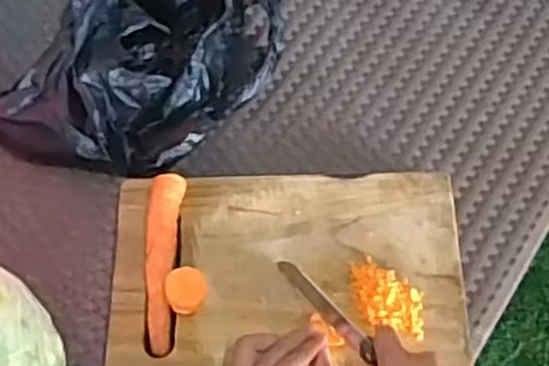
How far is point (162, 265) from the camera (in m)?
0.63
